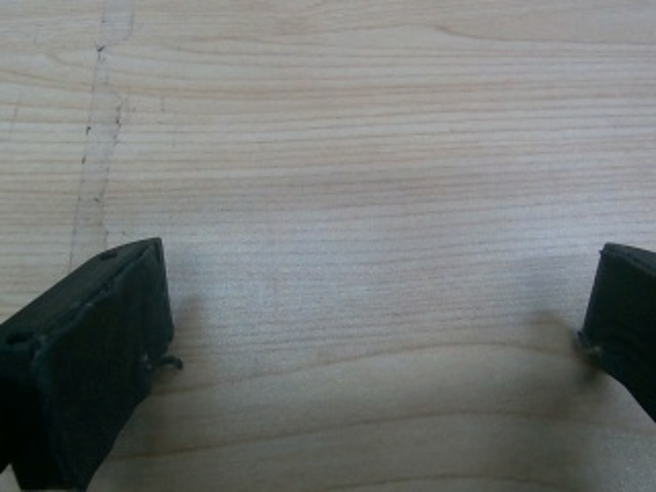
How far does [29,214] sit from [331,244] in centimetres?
7.6

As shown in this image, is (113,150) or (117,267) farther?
(113,150)

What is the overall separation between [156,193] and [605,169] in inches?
4.58

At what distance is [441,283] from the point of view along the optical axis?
4.02 inches

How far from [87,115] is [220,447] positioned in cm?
9.6

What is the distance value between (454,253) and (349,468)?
5.2cm

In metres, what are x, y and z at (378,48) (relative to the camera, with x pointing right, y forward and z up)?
(0.015, 0.134, 0.060)

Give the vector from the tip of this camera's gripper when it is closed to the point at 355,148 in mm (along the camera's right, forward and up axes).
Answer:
(-4, 5, 33)

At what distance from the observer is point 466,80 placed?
128 mm

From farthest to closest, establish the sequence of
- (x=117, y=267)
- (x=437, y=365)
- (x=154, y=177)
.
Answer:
(x=154, y=177)
(x=437, y=365)
(x=117, y=267)

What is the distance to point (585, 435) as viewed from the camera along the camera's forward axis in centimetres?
8.8

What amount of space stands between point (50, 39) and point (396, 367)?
14.1 centimetres

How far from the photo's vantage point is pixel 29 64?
0.133 m

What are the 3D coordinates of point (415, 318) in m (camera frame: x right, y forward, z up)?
(0.019, 0.099, -0.016)

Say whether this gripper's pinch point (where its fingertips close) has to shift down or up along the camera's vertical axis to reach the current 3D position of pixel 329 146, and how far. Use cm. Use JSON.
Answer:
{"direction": "up", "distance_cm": 3.4}

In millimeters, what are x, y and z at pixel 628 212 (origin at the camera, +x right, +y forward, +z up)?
(75, 109, 8)

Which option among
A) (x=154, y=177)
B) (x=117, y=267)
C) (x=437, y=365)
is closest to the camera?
(x=117, y=267)

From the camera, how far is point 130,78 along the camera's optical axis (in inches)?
5.13

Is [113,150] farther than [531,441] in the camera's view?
Yes

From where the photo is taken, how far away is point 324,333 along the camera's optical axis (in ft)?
0.320

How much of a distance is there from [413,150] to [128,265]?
0.251 ft

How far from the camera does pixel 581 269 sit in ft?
0.338

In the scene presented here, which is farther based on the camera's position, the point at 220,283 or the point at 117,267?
the point at 220,283

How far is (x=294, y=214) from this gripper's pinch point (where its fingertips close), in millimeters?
25

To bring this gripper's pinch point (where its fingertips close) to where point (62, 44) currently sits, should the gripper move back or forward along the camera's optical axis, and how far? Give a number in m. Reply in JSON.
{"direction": "forward", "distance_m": 0.023}

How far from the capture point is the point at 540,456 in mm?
87

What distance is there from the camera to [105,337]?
67 mm
